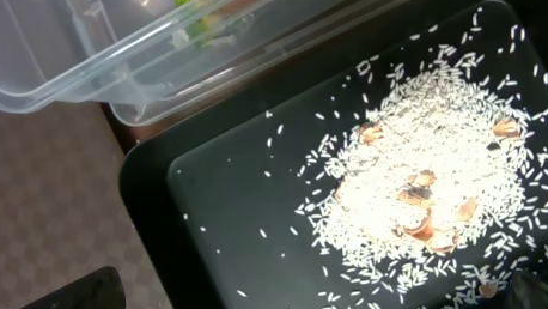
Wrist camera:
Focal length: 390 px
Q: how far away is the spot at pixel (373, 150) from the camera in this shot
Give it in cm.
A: 23.8 centimetres
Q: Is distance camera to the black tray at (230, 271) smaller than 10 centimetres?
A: no
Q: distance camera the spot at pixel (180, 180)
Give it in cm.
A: 27.0 centimetres
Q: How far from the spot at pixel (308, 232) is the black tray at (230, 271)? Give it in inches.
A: 2.3 inches
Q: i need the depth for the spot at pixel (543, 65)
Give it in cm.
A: 21.5 centimetres
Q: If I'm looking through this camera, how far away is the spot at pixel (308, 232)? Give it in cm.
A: 24.9 centimetres
